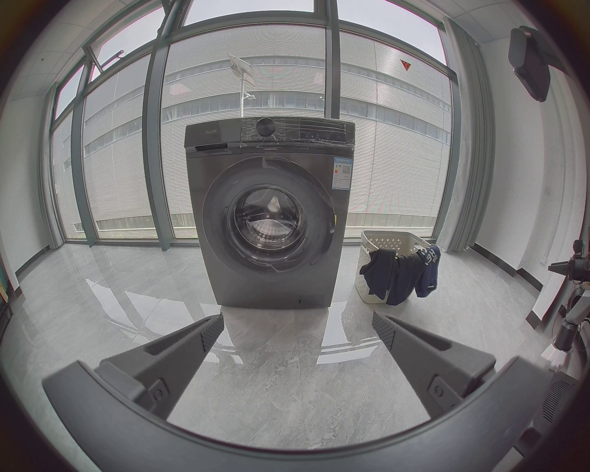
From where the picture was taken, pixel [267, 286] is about 69.5 centimeters away.
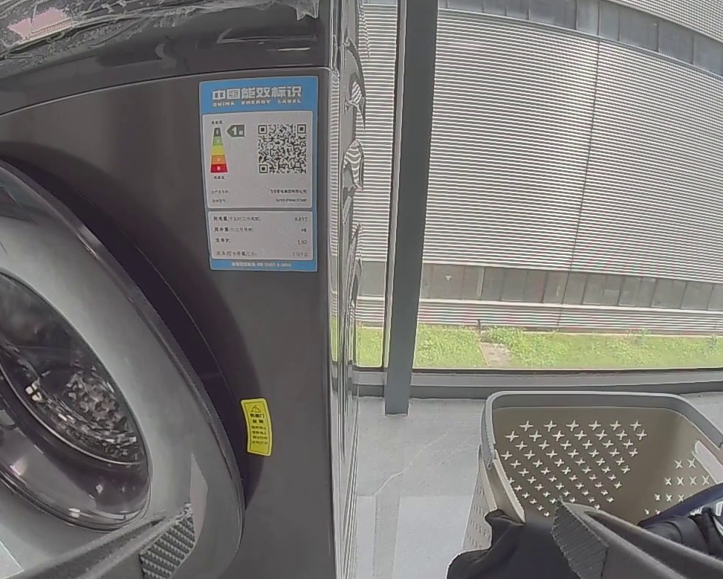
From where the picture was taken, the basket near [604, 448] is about 54.9 centimeters away.
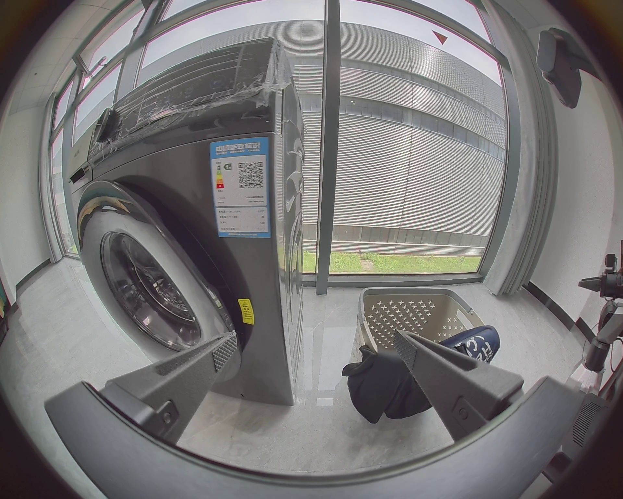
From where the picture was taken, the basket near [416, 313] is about 53.7 centimeters away.
